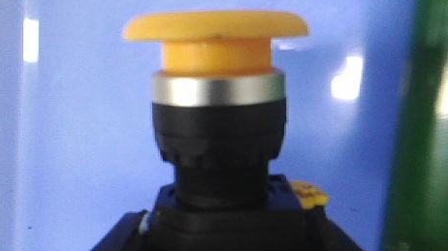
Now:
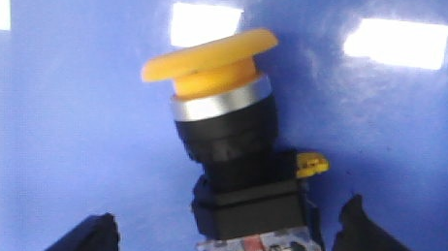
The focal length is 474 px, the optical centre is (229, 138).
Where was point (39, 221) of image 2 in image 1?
[57, 179]
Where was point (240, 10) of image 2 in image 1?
hidden
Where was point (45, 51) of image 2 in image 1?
[69, 50]
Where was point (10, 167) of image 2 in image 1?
[37, 136]
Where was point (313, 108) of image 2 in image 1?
hidden
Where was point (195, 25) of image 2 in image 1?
hidden
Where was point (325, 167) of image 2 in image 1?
moved
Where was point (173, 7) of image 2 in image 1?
hidden
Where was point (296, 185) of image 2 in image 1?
moved
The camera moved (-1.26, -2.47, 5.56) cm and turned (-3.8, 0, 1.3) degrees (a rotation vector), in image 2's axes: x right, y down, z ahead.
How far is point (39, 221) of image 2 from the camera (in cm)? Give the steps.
In image 1: (57, 179)
Lens distortion: small
With the camera's turn undone = (57, 179) rotated by (3.8, 0, -1.3) degrees = (58, 151)
Shift in y = 151 - 221 = -70 px
Pixels from centre = 151 - 138 = 13 px
Depth = (focal length * move down - pixels from centre * move ahead) / shift = (474 * (-2.47) - 13 * 5.56) / (-70) = (-1170.78 - 72.28) / (-70) = -1243.06 / (-70) = 17.8 cm
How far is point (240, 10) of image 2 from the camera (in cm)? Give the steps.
In image 1: hidden, so can't triangulate
Depth by eye: about 15.2 cm
